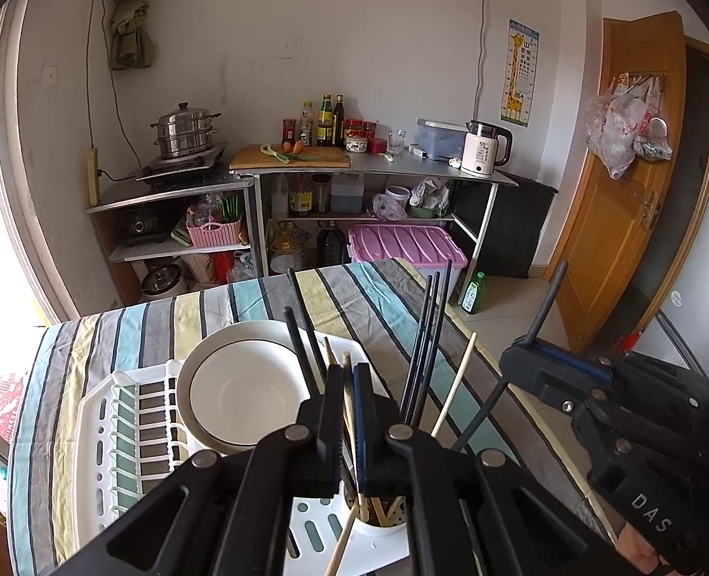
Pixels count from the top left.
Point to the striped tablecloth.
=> column 107, row 331
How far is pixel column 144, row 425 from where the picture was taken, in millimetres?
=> around 257 millimeters
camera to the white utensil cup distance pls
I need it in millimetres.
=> around 172 millimeters
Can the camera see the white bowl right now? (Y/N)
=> Y
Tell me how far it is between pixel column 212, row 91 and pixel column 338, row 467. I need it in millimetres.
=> around 1557 millimeters
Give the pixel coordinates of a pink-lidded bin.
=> column 404, row 248
